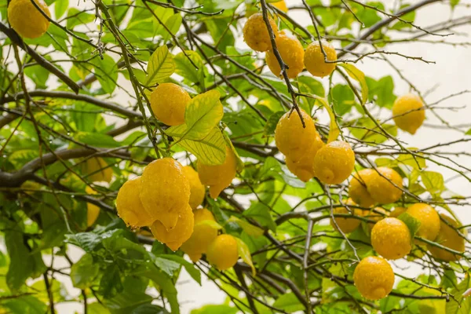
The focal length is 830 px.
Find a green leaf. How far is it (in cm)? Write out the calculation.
Position in the image: (199, 117)
Edges: (179, 138), (220, 95)
Size in the image = √((220 - 179)² + (138 - 95)²) = 59 px
Real size ≈ 8.0 cm
Depth = focal length · real size / size in the image = 830 · 8.0 / 59 = 112.5 cm
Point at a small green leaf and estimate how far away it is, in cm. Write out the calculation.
Position in the image: (159, 66)
Edges: (151, 85), (167, 47)
Size in the image = √((167 - 151)² + (85 - 47)²) = 41 px
Real size ≈ 6.0 cm
Depth = focal length · real size / size in the image = 830 · 6.0 / 41 = 121.5 cm
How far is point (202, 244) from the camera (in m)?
1.564
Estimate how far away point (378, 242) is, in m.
1.479
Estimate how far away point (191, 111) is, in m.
1.124
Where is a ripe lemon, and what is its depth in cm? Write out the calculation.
Position in the image: (165, 191)
Edges: (162, 158), (168, 229)
Size in the image = √((168 - 162)² + (229 - 158)²) = 71 px
Real size ≈ 9.0 cm
Depth = focal length · real size / size in the image = 830 · 9.0 / 71 = 105.2 cm
